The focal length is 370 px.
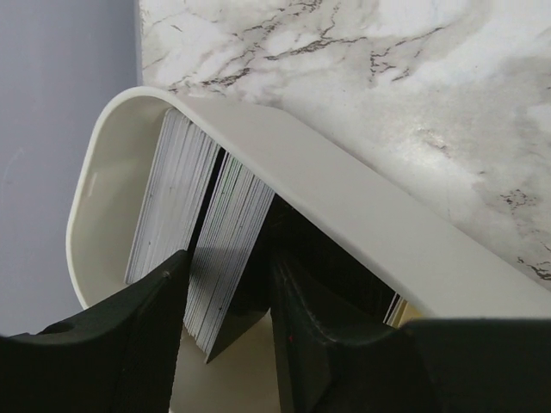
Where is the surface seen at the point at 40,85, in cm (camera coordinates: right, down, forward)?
(-13.9, -7.2, 21.0)

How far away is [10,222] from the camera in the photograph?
20.3 cm

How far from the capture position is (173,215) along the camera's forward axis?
146 millimetres

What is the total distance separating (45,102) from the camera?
0.699 feet

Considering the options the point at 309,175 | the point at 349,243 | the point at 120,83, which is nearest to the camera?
the point at 349,243

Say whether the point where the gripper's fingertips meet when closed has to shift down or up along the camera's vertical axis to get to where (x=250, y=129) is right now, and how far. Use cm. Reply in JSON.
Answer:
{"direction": "up", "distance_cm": 4.6}

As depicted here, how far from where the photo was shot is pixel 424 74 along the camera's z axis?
0.15m

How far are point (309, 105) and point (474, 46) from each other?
6.6 cm

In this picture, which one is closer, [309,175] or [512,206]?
[309,175]

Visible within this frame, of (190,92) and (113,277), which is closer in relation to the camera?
(113,277)

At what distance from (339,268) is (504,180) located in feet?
0.22

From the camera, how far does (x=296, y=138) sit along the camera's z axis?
0.14 m

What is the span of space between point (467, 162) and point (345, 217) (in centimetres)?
7.5

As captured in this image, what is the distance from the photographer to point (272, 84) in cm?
18.1

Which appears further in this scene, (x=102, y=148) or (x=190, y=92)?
(x=190, y=92)

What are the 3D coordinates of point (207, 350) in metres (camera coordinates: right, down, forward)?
(-0.029, 0.061, 0.155)

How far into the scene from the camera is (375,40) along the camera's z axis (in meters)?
0.15

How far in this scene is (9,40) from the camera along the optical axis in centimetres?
19.4

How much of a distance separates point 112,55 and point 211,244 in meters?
0.18

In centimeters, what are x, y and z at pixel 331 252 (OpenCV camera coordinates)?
(2.2, 1.8, 14.9)

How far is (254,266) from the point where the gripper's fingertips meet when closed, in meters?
0.01

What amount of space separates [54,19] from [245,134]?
179 millimetres

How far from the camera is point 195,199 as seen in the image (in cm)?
13.8

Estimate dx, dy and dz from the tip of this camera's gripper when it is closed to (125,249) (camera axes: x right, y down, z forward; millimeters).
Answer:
(-50, -1, 17)

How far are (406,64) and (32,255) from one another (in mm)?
227

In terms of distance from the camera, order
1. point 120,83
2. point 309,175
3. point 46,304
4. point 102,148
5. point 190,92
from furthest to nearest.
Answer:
point 120,83
point 46,304
point 190,92
point 102,148
point 309,175

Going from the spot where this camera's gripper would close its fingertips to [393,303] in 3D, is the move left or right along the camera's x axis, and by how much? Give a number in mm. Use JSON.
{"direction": "right", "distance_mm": 62}
